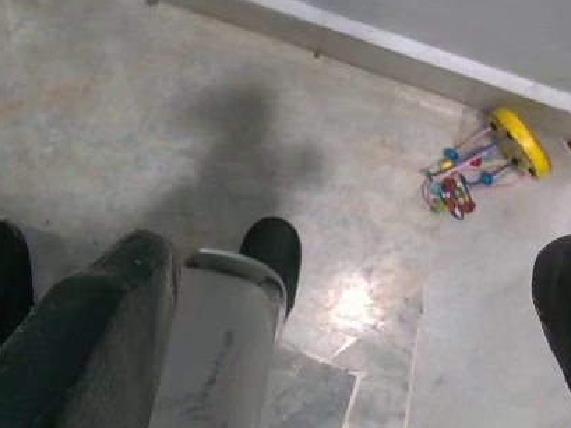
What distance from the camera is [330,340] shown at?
0.638m

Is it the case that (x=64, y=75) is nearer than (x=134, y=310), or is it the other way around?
(x=134, y=310)

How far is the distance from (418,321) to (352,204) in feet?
0.501

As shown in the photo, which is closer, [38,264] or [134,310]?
[134,310]

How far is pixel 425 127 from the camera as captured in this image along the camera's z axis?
63.3cm

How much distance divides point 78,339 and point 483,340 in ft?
2.075

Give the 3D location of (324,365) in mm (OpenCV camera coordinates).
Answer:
(45, 173, 638)

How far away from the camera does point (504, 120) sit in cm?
57.1

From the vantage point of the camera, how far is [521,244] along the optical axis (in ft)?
2.070

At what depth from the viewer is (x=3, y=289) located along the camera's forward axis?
0.620 meters

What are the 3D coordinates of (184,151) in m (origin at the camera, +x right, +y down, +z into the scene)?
(-0.113, -0.071, 0.645)

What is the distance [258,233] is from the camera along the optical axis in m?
0.629

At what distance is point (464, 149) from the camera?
0.628 metres

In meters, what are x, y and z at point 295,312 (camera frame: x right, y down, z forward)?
(0.011, 0.113, 0.641)

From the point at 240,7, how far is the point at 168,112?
0.145m

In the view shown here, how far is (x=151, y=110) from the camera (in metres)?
0.646

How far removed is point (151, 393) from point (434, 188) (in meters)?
0.574

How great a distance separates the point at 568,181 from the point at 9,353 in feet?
2.187

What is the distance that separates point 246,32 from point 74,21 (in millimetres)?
195

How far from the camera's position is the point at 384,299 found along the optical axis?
637 mm

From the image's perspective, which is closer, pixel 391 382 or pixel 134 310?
pixel 134 310
